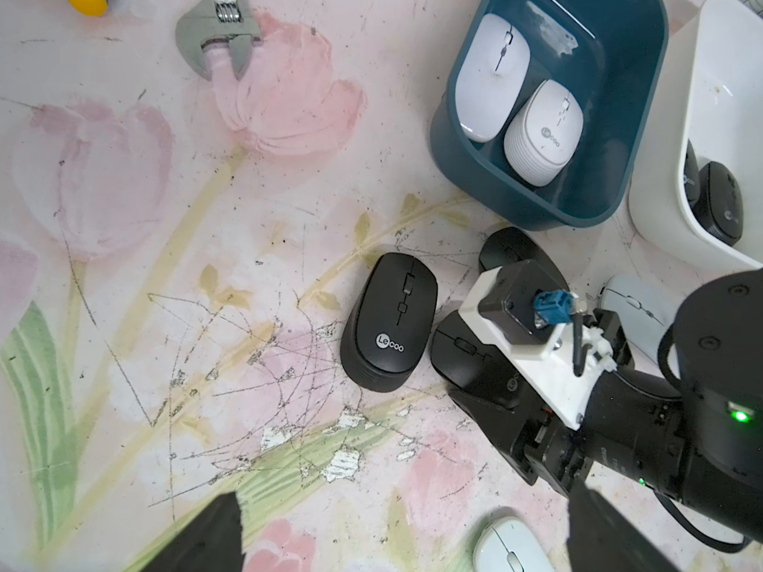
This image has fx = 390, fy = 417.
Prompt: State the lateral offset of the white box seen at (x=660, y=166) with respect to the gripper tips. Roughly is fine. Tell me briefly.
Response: Around 23 centimetres right.

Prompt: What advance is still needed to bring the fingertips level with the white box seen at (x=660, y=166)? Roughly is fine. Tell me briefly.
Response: Roughly 31 centimetres ahead of the tips.

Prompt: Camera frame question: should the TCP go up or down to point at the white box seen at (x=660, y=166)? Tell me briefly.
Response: Looks like up.

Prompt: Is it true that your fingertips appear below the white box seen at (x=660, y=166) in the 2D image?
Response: Yes.

